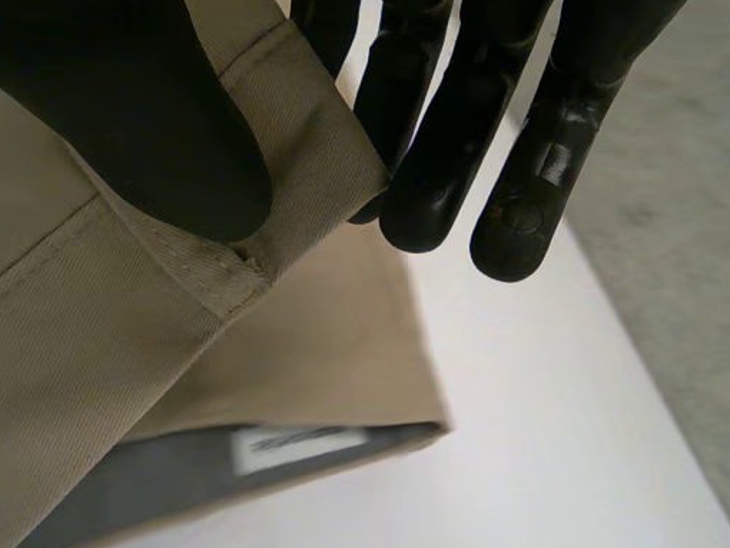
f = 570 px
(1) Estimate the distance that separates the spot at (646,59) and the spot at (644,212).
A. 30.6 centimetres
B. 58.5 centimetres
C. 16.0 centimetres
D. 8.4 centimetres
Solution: C
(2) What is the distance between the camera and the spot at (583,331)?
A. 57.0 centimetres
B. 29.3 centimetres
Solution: A
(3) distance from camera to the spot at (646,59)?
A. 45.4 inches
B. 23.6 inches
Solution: B
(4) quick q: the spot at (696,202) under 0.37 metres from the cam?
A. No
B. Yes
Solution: A
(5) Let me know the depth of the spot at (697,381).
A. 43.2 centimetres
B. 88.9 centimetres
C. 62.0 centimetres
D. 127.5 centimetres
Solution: C
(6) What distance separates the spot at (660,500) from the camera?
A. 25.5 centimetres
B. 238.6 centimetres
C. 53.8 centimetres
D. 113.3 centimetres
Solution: C
